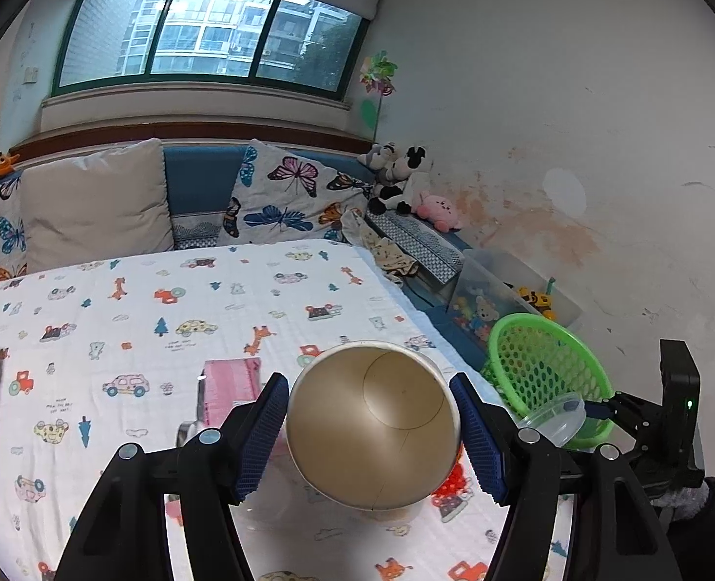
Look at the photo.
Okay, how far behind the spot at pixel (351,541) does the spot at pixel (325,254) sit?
0.377 m
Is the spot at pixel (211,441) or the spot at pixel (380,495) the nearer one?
The spot at pixel (211,441)
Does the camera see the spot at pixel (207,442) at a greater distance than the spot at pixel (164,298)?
No
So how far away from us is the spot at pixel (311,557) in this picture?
0.157 m
